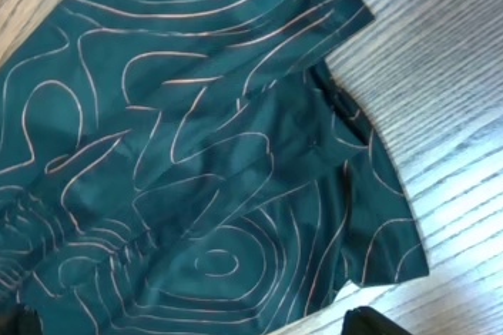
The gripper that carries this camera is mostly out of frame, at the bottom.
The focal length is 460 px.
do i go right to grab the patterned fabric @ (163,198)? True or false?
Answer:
False
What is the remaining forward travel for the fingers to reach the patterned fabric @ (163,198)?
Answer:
Estimated 18.2 cm.
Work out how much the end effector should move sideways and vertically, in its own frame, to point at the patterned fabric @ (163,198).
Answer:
You'd move 1.8 cm left and 7.1 cm down.
